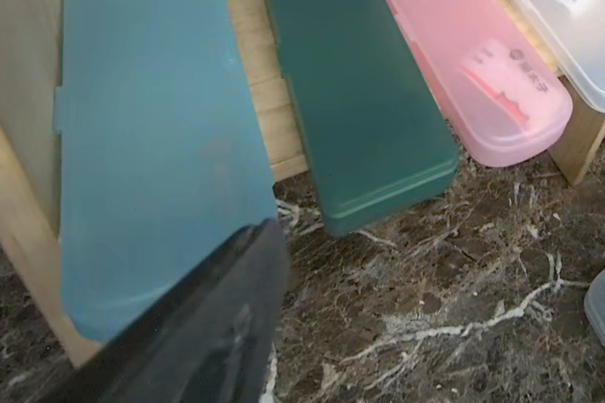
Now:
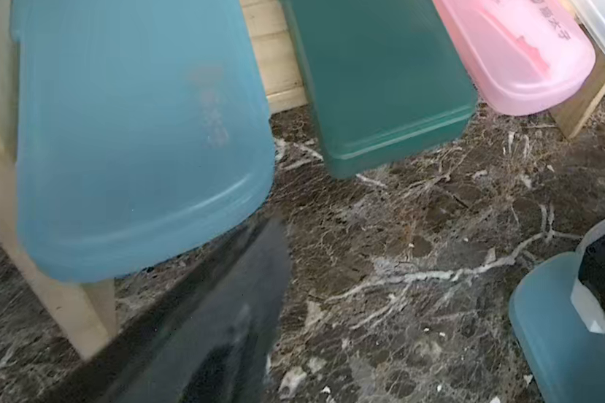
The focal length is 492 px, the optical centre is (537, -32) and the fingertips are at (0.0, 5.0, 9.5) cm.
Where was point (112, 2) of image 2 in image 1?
[137, 92]
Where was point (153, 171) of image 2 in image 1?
[172, 238]
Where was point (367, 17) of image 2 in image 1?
[359, 86]
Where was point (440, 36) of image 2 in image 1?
[425, 98]
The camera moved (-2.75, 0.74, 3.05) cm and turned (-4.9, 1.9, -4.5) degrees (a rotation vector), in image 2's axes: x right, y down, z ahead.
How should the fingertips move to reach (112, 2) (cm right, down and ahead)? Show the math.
In image 1: (137, 92)
Lens distortion: small, but non-square pixels can throw off triangulation
Depth: about 21.3 cm
Right of the camera = (x - centre x) * depth / focal length = (112 - 537) * 21.3 / 492 = -18.4 cm
Down from the camera = (y - centre y) * depth / focal length = (2 - (-32)) * 21.3 / 492 = 1.5 cm
From the fingertips = (right, down, depth) - fingertips = (-18.4, 1.5, 21.3) - (0.0, 5.0, 9.5) = (-18.4, -3.5, 11.8) cm
Between the fingers? no
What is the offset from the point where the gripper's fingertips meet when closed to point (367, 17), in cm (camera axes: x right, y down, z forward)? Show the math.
In image 1: (359, 86)
Lens distortion: small
With the camera's turn undone = (359, 86) rotated by (4.9, -1.9, 4.5) degrees = (336, 29)
Disparity in x = 336 - 367 = -31 px
Pixels from centre = 336 - 537 = -201 px
Depth = (focal length * move right - pixels from centre * move ahead) / disparity = (492 * (-2.75) - (-201) * 3.05) / (-31) = (-1353 - (-613.05)) / (-31) = -739.95 / (-31) = 23.9 cm
Right of the camera: about -8.2 cm
Down from the camera: about 2.2 cm
From the fingertips = (right, down, depth) - fingertips = (-8.2, 2.2, 23.9) - (0.0, 5.0, 9.5) = (-8.2, -2.8, 14.4) cm
Between the fingers? no
